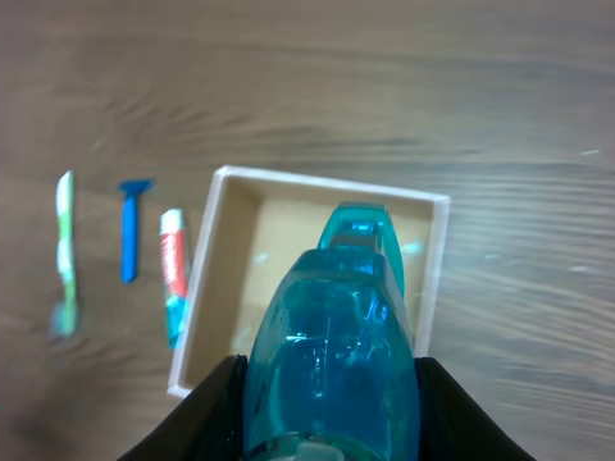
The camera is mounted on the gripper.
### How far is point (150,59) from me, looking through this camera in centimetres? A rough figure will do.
52

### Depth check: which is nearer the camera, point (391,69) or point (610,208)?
point (610,208)

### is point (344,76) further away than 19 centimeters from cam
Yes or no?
Yes.

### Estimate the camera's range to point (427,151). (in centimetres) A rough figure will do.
42

